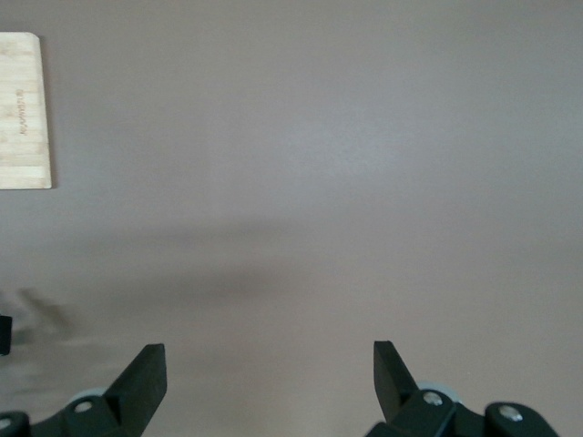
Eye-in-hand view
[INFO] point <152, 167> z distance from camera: 57.4cm.
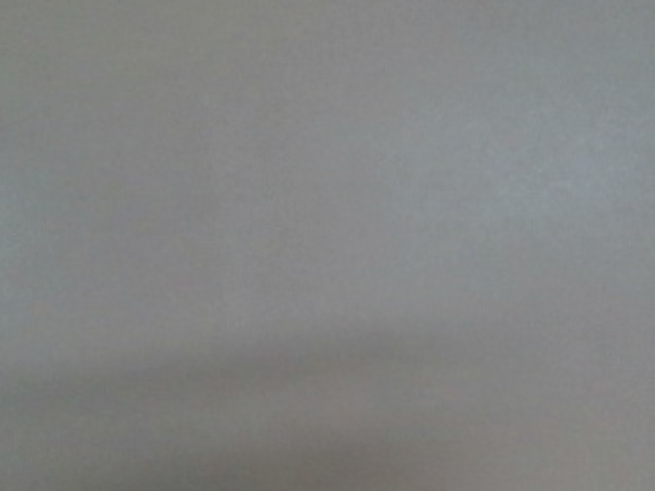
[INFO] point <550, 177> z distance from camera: 56.0cm.
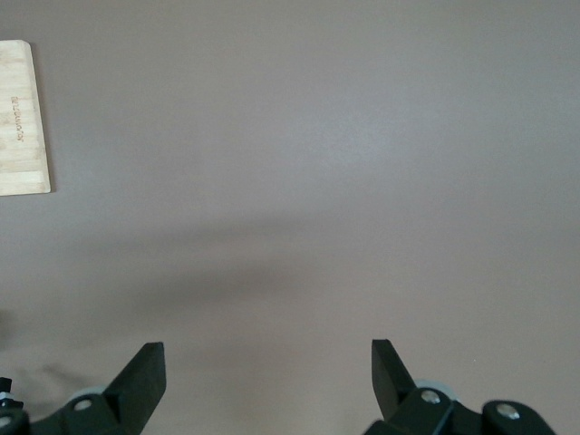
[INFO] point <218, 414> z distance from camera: 62.9cm.
